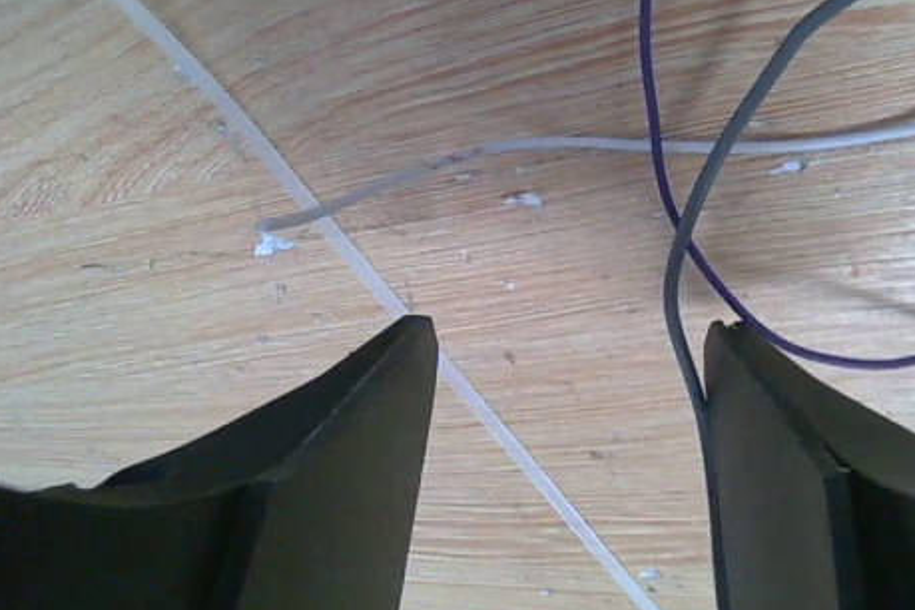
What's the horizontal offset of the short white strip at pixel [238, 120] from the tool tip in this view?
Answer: left by 6.4cm
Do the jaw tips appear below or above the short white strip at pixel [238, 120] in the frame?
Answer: below
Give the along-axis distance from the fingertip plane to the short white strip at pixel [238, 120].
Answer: 4.7cm
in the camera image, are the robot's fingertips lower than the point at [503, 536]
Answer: no
